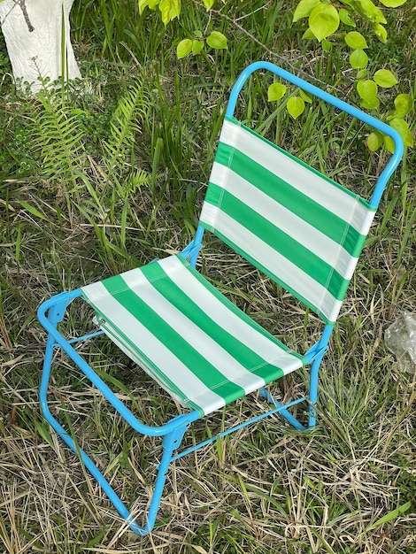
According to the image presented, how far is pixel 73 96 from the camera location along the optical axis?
2.79 meters

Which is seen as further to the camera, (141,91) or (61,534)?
(141,91)

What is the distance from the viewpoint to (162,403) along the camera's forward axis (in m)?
2.14

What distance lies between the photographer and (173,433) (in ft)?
5.15

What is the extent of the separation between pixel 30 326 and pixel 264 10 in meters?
1.72

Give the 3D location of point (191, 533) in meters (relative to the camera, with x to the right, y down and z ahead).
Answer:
(-0.05, 0.71, 1.90)

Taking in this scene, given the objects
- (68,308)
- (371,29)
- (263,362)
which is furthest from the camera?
(371,29)

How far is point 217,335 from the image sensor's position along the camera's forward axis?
1904 mm

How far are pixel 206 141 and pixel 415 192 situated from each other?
860 mm

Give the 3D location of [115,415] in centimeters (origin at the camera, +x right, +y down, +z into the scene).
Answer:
(-29, 43, 213)

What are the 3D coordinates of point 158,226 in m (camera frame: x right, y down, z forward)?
(-0.19, -0.19, 2.61)

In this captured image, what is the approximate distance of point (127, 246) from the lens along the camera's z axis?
8.44ft

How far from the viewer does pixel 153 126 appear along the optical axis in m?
2.66

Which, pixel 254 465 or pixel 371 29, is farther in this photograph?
pixel 371 29

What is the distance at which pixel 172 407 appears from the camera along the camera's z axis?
2197mm

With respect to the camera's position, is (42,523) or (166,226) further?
(166,226)

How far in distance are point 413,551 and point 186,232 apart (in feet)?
4.32

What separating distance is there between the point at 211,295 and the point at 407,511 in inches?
34.2

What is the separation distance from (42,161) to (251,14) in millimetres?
1156

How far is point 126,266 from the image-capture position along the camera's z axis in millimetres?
2436

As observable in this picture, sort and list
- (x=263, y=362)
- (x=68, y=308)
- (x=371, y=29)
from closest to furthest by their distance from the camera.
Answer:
1. (x=263, y=362)
2. (x=68, y=308)
3. (x=371, y=29)

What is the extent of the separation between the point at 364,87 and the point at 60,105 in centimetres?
135

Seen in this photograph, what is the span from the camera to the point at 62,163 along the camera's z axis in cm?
261
